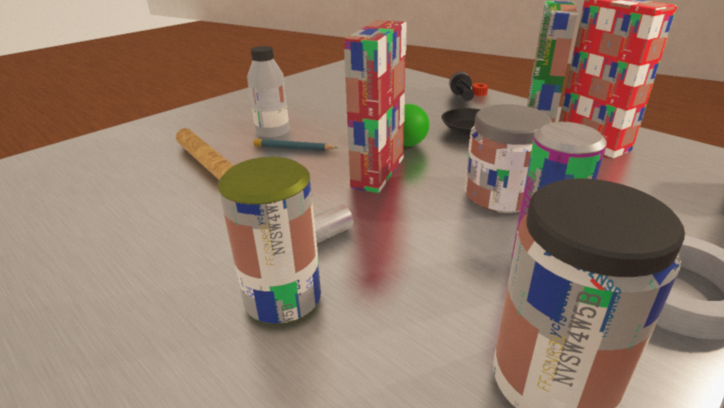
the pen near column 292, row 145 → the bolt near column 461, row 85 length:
31.9 centimeters
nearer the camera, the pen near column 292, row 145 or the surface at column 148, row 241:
the surface at column 148, row 241
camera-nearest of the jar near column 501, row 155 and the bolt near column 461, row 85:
the jar
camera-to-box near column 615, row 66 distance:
58.3 centimeters
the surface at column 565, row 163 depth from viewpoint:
35.5 centimeters
